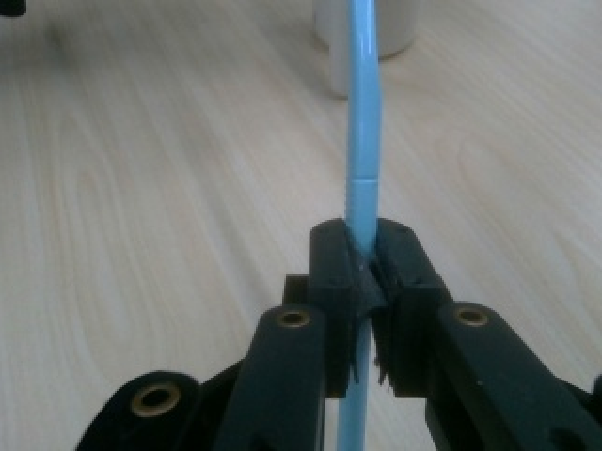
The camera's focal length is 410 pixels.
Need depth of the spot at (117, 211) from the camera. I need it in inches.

8.2

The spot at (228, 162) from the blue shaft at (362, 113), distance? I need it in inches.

6.1

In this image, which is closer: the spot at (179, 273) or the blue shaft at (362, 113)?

blue shaft at (362, 113)

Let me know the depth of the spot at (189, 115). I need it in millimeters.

242

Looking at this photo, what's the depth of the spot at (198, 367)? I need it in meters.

0.167

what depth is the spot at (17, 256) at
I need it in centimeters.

19.8

